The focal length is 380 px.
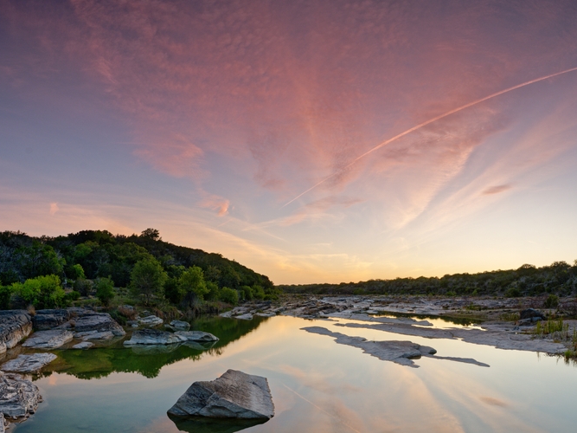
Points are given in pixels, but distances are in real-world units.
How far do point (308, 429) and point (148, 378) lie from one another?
41.1ft

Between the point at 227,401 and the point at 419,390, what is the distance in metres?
10.4

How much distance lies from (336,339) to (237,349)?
10.00 meters

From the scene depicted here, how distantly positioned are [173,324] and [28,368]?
23.6 m

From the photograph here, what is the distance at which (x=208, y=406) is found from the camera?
15.6 m

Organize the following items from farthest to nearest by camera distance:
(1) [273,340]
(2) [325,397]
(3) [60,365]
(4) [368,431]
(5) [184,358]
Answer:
(1) [273,340], (5) [184,358], (3) [60,365], (2) [325,397], (4) [368,431]

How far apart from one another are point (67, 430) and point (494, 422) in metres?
16.9

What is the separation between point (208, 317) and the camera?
6376 centimetres

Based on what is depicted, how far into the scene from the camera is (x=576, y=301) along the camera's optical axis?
202 feet

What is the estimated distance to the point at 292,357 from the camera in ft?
98.1

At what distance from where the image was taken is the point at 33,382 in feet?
67.1

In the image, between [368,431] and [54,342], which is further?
[54,342]

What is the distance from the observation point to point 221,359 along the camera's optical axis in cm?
2934

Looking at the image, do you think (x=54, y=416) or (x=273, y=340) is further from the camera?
(x=273, y=340)

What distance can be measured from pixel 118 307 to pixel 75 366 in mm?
27019

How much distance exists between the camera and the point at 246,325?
175 ft

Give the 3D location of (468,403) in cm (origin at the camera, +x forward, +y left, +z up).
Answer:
(1852, -832, -873)

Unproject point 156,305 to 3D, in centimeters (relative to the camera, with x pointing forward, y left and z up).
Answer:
(5889, 2086, -1400)

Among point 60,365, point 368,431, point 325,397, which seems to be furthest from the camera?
point 60,365

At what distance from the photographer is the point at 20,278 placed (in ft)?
244

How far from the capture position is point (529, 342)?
3300 cm

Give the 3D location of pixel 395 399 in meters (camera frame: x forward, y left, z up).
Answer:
(18.95, -5.11, -8.88)

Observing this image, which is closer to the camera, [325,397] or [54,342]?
[325,397]
